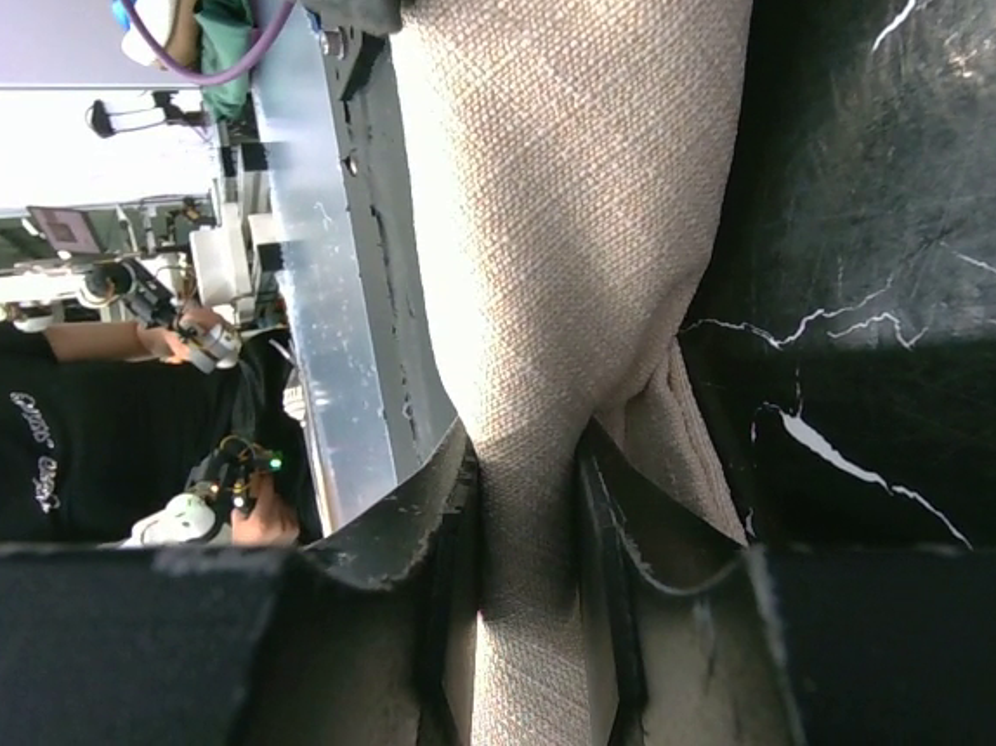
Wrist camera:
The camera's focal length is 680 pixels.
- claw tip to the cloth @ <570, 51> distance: 0.08 metres
